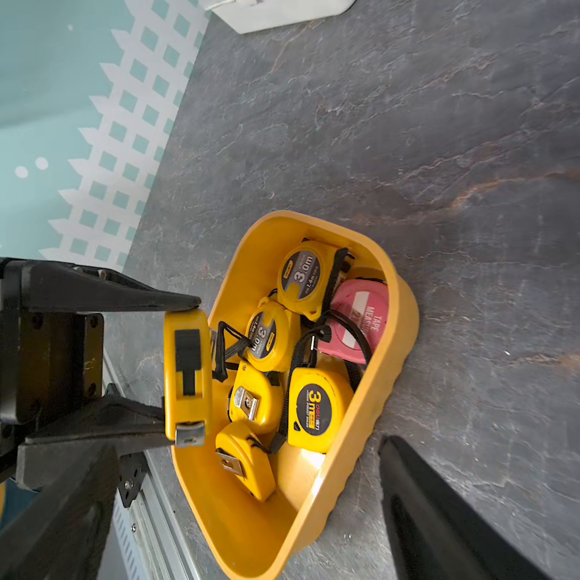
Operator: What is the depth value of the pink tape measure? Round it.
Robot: 24 cm
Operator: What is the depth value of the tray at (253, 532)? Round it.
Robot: 26 cm
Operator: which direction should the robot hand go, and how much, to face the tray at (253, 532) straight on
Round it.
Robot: right: 1 cm; down: 19 cm
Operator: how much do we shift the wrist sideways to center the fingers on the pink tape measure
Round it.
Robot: right: 9 cm
